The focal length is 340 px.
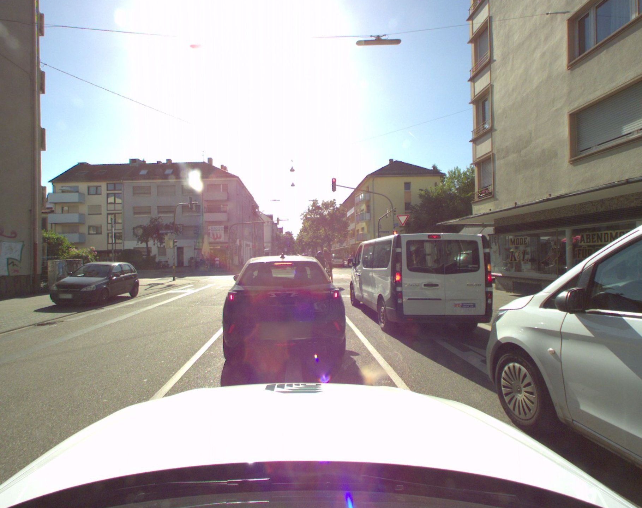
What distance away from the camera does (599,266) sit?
8.82ft

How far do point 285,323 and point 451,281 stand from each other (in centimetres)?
346

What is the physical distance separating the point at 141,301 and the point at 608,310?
12.8 metres

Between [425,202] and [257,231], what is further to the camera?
[257,231]

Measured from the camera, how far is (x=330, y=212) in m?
54.5

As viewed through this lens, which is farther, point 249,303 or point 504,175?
point 504,175

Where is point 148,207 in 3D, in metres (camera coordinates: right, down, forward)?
(-24.20, -6.44, 45.48)

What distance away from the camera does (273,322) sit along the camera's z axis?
14.9ft

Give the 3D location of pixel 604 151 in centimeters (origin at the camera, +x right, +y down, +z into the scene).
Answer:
(732, -266, 972)

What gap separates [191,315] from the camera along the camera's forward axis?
8645 mm

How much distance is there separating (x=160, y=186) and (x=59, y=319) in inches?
1649

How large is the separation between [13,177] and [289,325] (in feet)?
47.8

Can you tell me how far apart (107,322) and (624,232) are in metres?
9.28

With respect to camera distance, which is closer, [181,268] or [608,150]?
[608,150]

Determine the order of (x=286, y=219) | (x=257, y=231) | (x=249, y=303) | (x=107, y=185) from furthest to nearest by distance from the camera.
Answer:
(x=257, y=231), (x=107, y=185), (x=286, y=219), (x=249, y=303)

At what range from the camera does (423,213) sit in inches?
1712

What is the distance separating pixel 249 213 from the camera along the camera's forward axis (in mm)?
59610

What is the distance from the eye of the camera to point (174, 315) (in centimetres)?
873

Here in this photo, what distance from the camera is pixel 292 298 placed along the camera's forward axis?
464 centimetres

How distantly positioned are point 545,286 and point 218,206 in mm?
46687

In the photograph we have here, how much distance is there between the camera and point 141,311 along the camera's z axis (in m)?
9.62

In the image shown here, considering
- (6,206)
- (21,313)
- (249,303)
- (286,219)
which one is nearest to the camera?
(249,303)

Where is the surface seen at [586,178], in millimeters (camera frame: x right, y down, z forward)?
(7321, -2070, 10323)
